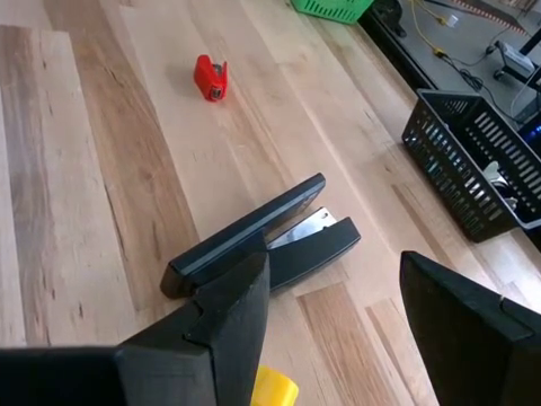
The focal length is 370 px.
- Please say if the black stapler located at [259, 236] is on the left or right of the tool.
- I'd say left.
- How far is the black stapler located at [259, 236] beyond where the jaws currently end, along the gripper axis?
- The black stapler located at [259, 236] is 3.6 in ahead.
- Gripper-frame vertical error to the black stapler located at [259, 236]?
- The up/down move of the end effector in its own frame that lines it up with the black stapler located at [259, 236] is 1.3 in down.
